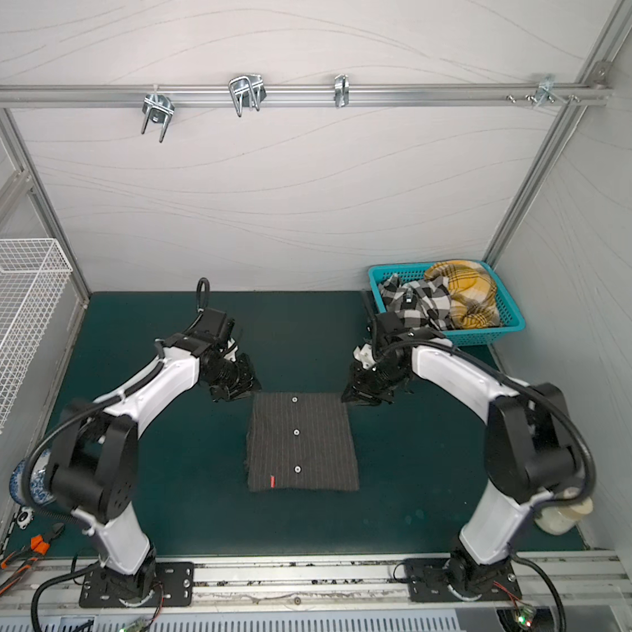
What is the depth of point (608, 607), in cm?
73.8
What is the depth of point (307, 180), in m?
1.002
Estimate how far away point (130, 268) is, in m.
1.193
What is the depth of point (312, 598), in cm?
74.0
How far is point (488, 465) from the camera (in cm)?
53.9
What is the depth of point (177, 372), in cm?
60.5
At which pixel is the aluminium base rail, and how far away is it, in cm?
(224, 584), 76.2 cm
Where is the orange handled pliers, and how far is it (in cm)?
(39, 544), 78.1 cm
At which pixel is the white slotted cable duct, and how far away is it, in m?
(354, 624), 0.717 m
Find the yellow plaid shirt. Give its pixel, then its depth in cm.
(472, 288), 108.4 cm
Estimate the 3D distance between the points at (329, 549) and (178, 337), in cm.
50.3
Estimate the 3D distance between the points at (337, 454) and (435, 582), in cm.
28.2
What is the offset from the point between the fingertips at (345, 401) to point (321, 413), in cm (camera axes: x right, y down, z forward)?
-5.0, 3.6, 4.0
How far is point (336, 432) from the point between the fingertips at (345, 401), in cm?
7.3
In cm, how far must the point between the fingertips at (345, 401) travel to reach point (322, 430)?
8.4
